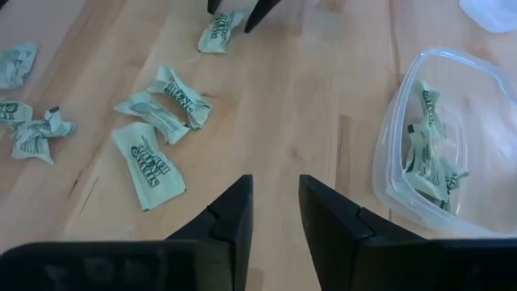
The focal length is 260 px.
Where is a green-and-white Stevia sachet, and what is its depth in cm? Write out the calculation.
Position in the image: (157, 177)
Edge pixels: (133, 123), (165, 200)
Span in pixels = sqrt((165 - 133)^2 + (200 - 123)^2) = 83 px
Physical span ≈ 6.2 cm
Depth = focal length * physical span / span in pixels = 260 * 6.2 / 83 = 19.4 cm
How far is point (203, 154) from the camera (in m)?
0.201
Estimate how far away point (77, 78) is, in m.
0.215
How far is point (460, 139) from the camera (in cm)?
23.6
